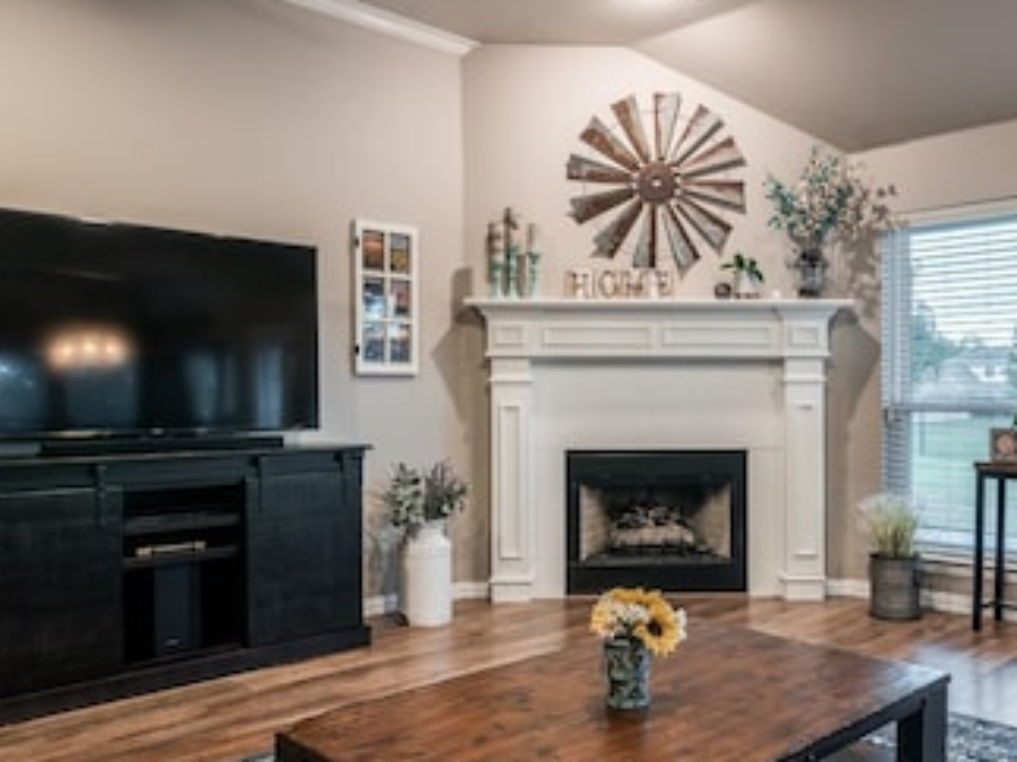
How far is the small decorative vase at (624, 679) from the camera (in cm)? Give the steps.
Opposite edges: (626, 637), (626, 712)
True size ≈ 17.3 cm
Size in the image = 712 - 637 = 75 px
Focal length ≈ 920 px
Distance = focal length * true size / size in the image = 920 * 17.3 / 75 = 212.2 cm
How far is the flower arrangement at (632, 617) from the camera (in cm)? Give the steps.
Opposite edges: (592, 605), (687, 632)
True size ≈ 22.3 cm
Size in the image = sqrt((687 - 592)^2 + (632 - 605)^2) = 99 px
Distance = focal length * true size / size in the image = 920 * 22.3 / 99 = 207.2 cm
